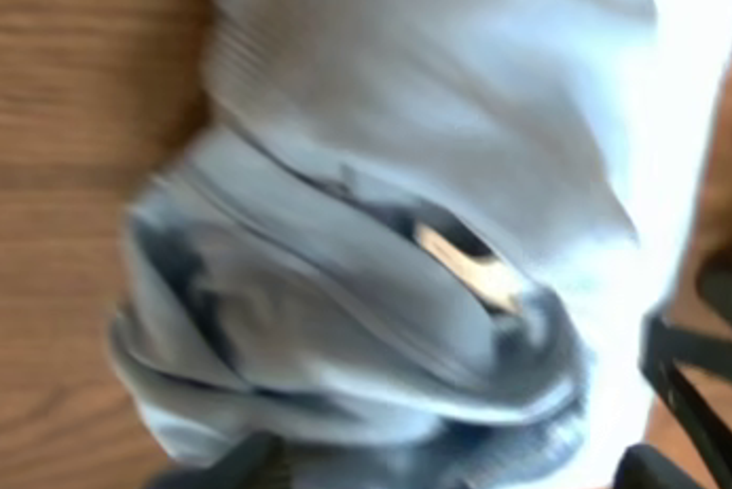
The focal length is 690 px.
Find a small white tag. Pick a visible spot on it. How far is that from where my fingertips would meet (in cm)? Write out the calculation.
Where the fingertips would meet: at (451, 469), depth ≈ 9.5 cm
Small white tag: at (489, 278), depth ≈ 17.6 cm
Forward = object depth - fingertip depth = 17.6 - 9.5 = 8.1 cm
Right of the fingertips ≈ 0.9 cm
Down from the fingertips ≈ -2.0 cm
Straight-line distance = sqrt(forward^2 + right^2 + down^2) = sqrt(8.1^2 + 0.9^2 + (-2.0)^2) = 8.4 cm
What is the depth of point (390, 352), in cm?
17.4
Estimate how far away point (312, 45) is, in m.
0.168
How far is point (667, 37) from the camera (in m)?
0.190
